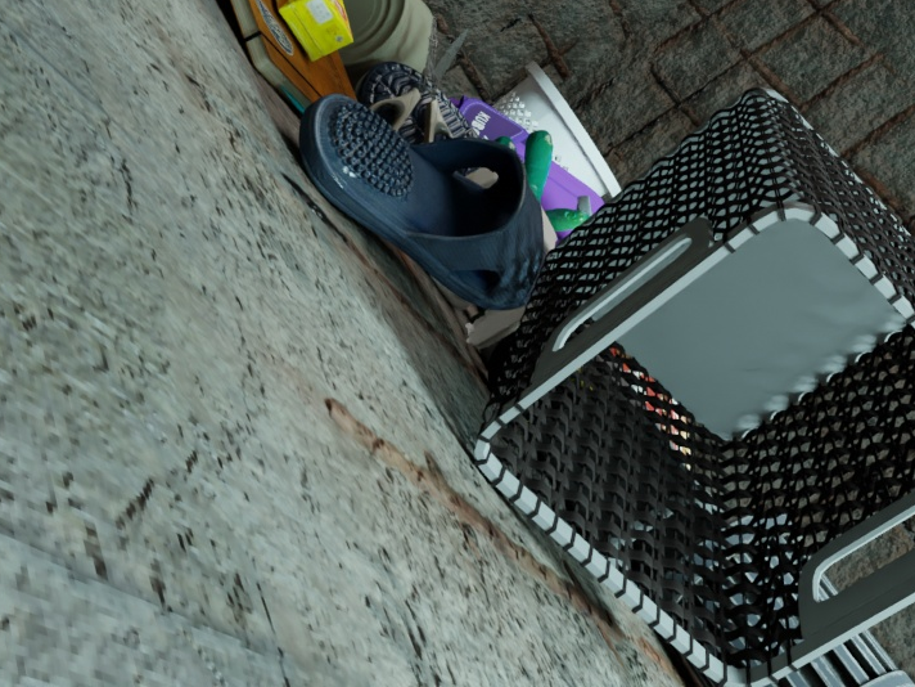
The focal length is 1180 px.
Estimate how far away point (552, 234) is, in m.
1.054
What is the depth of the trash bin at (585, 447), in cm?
100.2
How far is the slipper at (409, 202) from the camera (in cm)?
83.0
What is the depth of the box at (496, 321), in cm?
98.3
